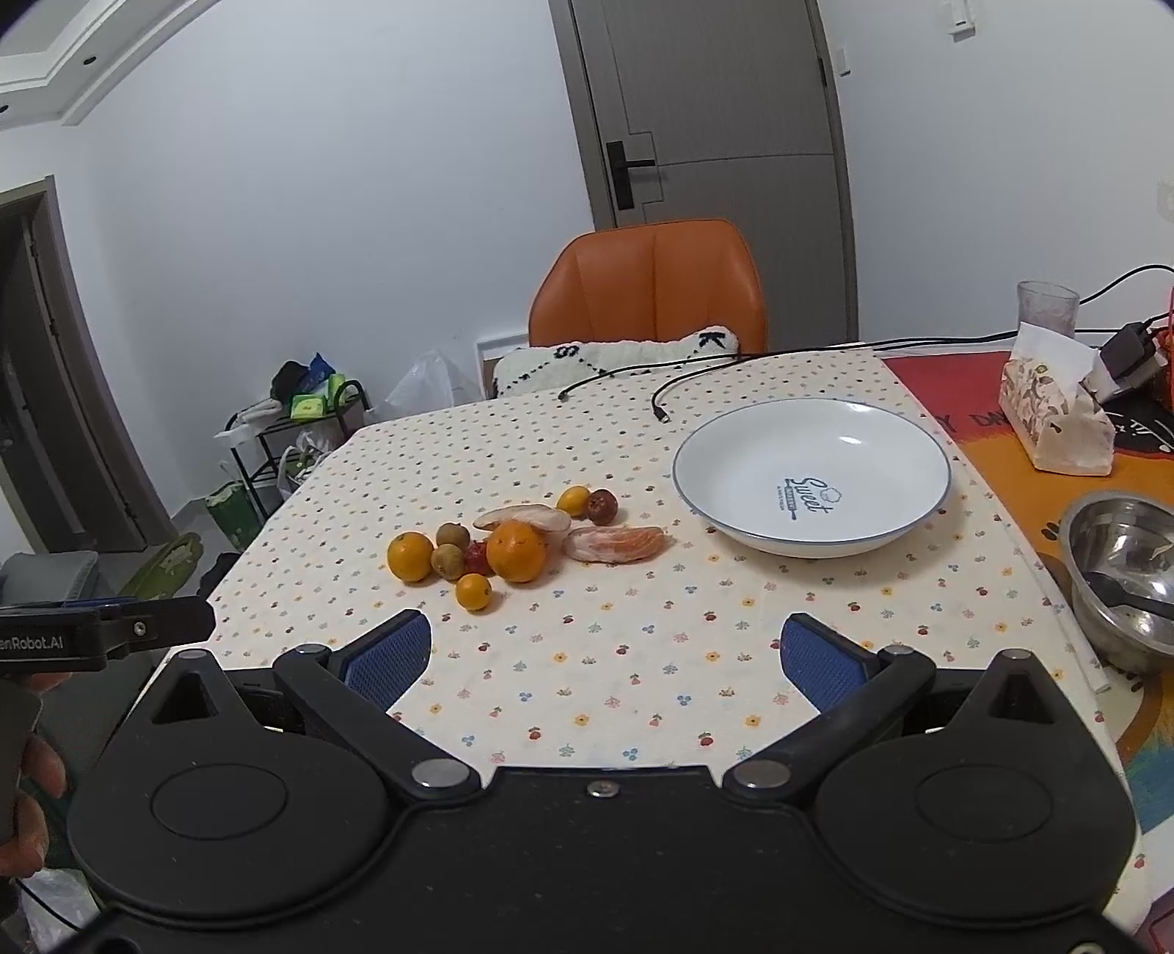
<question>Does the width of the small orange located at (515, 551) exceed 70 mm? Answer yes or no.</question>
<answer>no</answer>
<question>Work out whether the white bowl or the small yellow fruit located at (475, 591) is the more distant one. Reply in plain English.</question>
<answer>Of the two, the white bowl and the small yellow fruit located at (475, 591), the farther is the white bowl.</answer>
